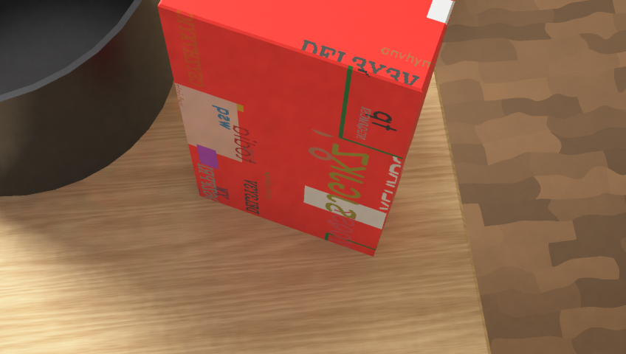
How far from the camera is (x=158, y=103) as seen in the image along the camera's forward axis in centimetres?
44.6

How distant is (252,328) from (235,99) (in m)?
0.130

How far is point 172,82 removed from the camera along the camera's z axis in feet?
1.510

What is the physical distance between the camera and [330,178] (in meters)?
0.361

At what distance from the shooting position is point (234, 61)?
30.2 cm

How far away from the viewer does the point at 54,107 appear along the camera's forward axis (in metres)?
0.369

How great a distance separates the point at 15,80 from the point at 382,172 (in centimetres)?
22.3

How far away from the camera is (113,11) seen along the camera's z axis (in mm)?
475

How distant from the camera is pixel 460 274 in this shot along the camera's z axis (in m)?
0.424

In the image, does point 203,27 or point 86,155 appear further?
point 86,155

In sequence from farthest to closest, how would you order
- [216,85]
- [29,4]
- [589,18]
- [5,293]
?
[589,18] → [29,4] → [5,293] → [216,85]

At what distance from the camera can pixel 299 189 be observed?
0.383 m

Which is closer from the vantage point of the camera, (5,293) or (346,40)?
(346,40)

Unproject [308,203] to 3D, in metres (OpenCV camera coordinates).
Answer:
(-0.002, 0.012, 0.394)

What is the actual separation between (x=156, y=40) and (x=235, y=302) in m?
0.130

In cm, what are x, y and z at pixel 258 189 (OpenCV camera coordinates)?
(-2.5, 0.6, 39.9)

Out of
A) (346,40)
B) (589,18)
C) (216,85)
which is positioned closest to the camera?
(346,40)

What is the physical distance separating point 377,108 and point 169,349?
0.574ft

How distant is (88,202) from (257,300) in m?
0.099

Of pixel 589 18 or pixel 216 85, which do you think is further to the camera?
pixel 589 18

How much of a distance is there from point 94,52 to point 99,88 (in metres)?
0.026

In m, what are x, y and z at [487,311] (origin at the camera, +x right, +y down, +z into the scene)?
(0.265, 0.205, 1.314)

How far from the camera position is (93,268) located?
0.419 m
